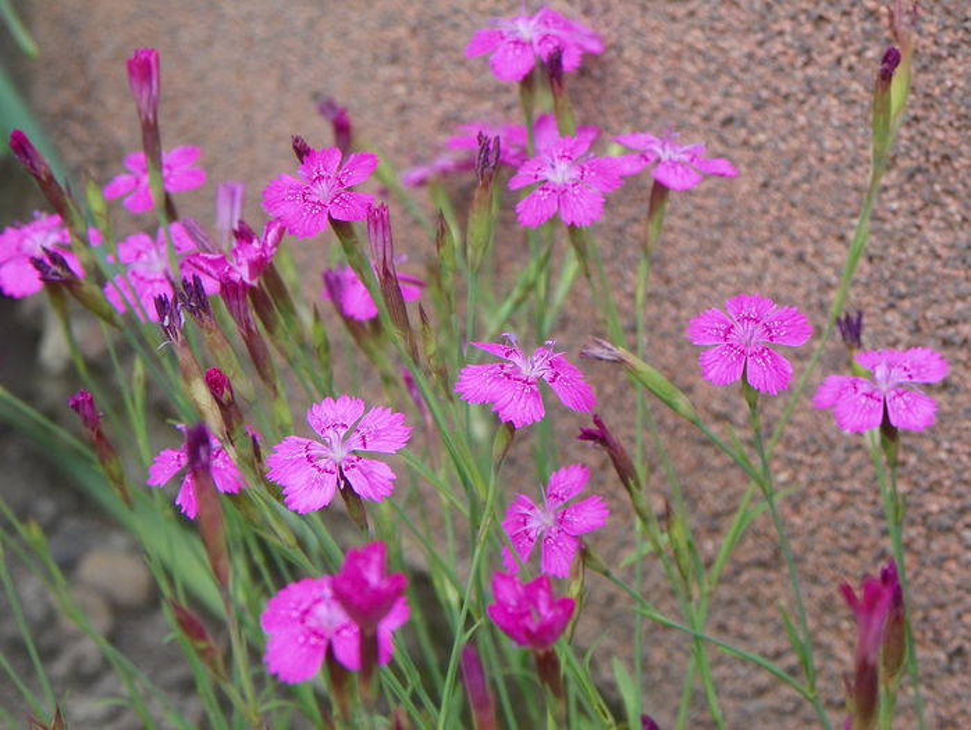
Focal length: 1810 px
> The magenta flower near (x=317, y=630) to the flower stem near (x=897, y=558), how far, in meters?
0.104 meters.
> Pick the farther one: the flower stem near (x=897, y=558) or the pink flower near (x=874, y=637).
The flower stem.
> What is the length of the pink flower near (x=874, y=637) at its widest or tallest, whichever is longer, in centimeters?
2.3 centimeters.
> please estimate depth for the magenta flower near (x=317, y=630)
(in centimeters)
24.5 centimeters.
